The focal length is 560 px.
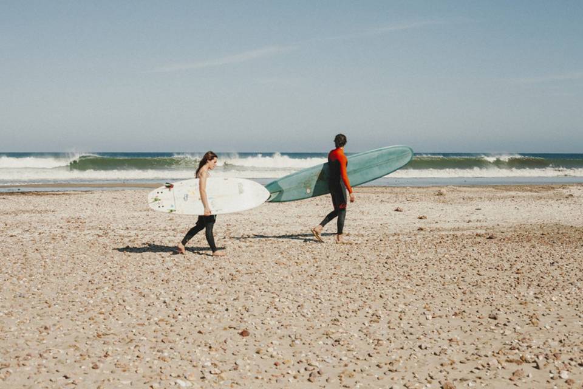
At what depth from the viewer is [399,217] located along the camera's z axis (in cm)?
1343

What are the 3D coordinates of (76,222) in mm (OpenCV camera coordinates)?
(-4710, 604, 12352)

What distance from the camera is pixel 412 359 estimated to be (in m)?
4.38

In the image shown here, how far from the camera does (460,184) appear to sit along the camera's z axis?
27.6 metres

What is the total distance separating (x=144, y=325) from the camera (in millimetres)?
5137

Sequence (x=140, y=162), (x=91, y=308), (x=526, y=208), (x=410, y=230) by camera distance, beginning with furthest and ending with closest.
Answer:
1. (x=140, y=162)
2. (x=526, y=208)
3. (x=410, y=230)
4. (x=91, y=308)

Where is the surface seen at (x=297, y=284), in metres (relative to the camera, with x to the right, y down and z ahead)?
(0.07, 1.06, 6.63)

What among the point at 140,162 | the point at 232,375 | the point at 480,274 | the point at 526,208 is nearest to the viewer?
the point at 232,375

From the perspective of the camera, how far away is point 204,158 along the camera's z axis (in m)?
8.14

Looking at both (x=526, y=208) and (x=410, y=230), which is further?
(x=526, y=208)

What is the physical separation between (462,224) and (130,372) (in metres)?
9.50

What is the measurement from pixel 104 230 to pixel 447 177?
27.6 meters

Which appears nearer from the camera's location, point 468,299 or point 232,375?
point 232,375

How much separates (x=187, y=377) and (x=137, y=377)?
0.35m

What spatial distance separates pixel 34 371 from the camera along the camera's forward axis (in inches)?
159

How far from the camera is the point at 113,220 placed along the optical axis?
505 inches

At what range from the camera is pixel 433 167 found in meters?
41.4

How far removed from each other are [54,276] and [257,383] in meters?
4.12

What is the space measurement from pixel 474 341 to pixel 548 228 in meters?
7.34

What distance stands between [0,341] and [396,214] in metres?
10.6

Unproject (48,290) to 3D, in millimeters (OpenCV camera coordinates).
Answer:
(-2755, 1083, 6395)

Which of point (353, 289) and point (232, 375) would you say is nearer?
point (232, 375)

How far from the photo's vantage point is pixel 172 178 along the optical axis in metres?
32.7
